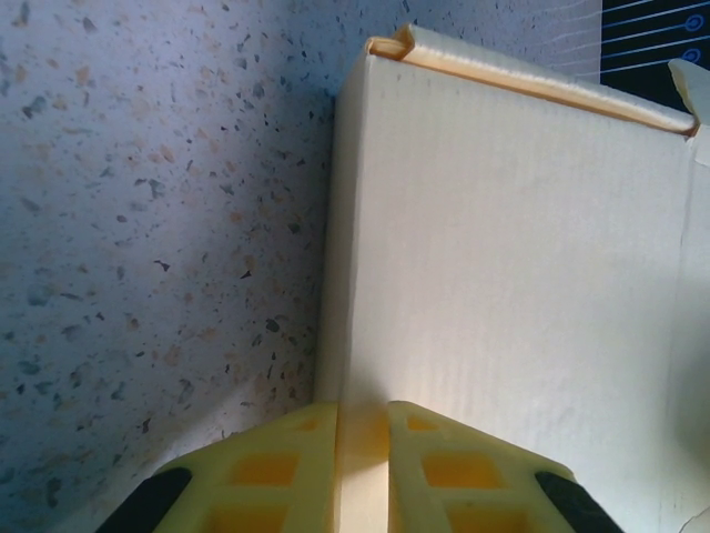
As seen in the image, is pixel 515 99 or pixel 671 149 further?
pixel 671 149

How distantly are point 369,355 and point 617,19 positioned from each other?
664 millimetres

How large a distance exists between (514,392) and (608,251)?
1.91 inches

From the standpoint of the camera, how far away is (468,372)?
0.334 ft

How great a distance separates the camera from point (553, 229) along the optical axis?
111 millimetres

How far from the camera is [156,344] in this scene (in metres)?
0.09

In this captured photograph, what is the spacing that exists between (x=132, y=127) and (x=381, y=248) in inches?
2.10

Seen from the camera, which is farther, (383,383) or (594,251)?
(594,251)

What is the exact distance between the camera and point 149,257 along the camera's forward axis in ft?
0.28

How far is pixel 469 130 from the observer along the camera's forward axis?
3.91 inches

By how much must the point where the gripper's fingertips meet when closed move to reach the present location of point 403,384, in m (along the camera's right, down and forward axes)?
(0.009, -0.008, 0.001)

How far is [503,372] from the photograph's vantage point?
4.19 inches

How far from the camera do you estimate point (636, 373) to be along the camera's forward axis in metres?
0.13

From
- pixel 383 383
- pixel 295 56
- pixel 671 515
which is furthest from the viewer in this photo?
pixel 671 515

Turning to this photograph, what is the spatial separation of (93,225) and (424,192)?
0.214ft

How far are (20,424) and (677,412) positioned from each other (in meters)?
0.17

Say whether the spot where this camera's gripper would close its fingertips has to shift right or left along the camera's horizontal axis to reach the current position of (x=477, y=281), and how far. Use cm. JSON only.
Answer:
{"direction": "right", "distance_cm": 2.8}

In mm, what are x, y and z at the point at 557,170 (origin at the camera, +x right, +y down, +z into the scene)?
(52, -25, 111)

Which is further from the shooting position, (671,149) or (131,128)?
(671,149)

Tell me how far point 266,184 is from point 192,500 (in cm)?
7.2

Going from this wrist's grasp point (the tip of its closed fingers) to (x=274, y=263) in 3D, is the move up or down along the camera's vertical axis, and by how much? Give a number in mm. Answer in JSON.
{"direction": "up", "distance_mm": 35}

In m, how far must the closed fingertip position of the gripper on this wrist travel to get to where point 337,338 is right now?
0.02

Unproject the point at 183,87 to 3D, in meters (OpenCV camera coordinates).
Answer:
(-0.035, -0.037, 0.088)

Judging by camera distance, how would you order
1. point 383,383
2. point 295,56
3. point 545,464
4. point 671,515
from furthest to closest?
1. point 671,515
2. point 295,56
3. point 383,383
4. point 545,464

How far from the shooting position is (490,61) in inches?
3.87

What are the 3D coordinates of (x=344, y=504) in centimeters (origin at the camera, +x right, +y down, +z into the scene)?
(-0.2, 4.9, 8.9)

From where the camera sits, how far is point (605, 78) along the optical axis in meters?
0.58
